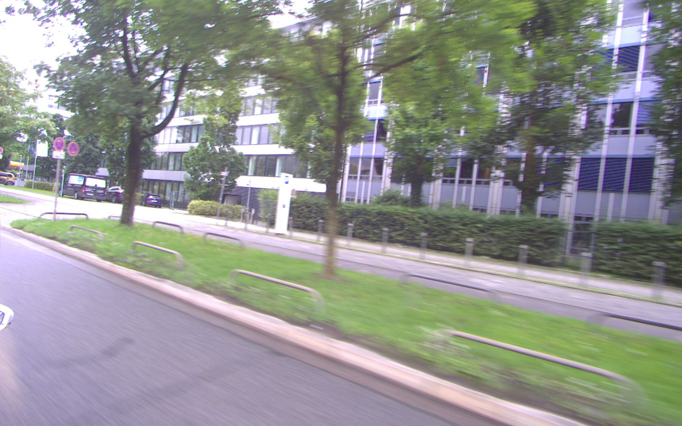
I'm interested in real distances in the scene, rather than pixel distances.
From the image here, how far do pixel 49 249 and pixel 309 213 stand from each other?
13.9 m

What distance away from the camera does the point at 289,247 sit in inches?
479

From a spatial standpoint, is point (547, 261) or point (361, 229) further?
point (361, 229)

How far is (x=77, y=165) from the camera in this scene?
46.8m

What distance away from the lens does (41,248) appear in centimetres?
834

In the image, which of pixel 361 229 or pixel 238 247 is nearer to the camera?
pixel 238 247

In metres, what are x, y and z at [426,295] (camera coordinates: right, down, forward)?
(1.58, 1.32, 6.59)

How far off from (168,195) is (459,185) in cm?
3566

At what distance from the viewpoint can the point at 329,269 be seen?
7064 millimetres

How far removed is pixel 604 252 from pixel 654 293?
3808 millimetres

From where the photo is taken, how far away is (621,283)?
39.5 feet

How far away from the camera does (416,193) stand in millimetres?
20251

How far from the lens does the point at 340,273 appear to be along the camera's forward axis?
25.7 ft

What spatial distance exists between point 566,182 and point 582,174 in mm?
4913

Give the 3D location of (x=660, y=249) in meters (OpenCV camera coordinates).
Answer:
(11.27, 0.93, 12.44)

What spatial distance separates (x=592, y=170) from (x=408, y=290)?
65.3 ft

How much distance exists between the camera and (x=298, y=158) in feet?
67.6

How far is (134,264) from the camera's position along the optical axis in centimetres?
690

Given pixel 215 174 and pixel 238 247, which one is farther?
pixel 215 174

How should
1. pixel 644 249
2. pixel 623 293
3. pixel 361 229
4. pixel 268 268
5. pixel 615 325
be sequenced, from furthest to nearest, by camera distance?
pixel 361 229 > pixel 644 249 > pixel 623 293 > pixel 268 268 > pixel 615 325

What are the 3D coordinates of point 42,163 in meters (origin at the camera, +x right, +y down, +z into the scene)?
(-46.19, -8.84, 54.01)

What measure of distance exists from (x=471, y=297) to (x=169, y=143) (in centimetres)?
5486

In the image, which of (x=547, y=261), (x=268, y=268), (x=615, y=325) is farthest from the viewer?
(x=547, y=261)
